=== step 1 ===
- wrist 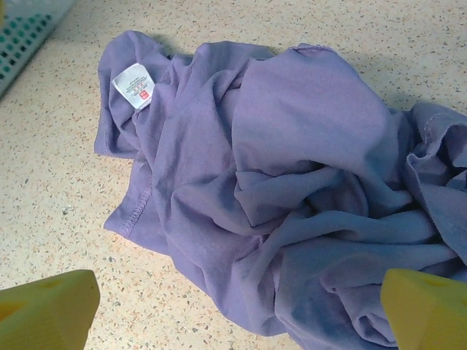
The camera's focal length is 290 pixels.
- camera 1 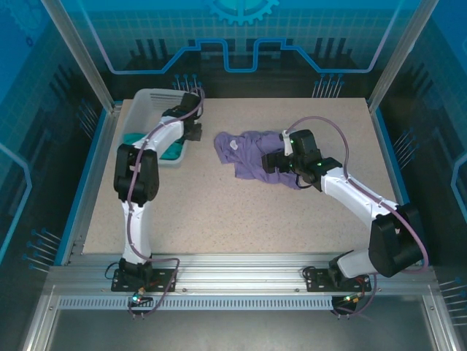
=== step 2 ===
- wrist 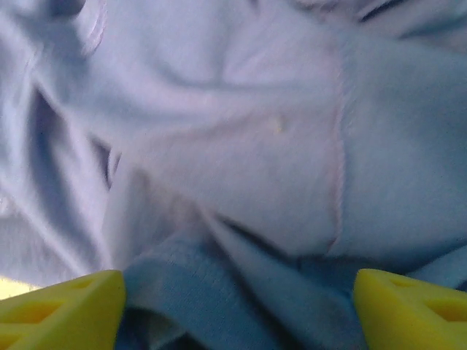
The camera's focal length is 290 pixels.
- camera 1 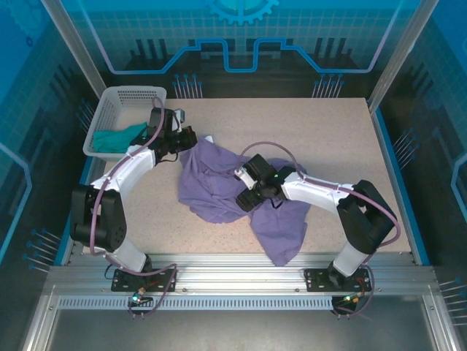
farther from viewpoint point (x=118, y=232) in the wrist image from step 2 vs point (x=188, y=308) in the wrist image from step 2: Point (x=118, y=232) in the wrist image from step 2
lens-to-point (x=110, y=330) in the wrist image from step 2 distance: 8 cm
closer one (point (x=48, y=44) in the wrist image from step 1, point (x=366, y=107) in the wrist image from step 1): Point (x=366, y=107) in the wrist image from step 1
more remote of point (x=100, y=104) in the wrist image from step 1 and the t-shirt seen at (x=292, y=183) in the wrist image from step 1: Point (x=100, y=104) in the wrist image from step 1
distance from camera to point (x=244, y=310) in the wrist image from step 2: 9 cm
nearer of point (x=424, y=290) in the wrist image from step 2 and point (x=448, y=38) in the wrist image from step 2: Point (x=424, y=290) in the wrist image from step 2
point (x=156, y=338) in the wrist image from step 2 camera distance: 9 cm
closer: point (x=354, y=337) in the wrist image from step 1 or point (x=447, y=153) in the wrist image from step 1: Point (x=354, y=337) in the wrist image from step 1
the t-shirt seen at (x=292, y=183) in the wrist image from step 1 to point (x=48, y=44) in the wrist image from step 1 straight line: 39 cm
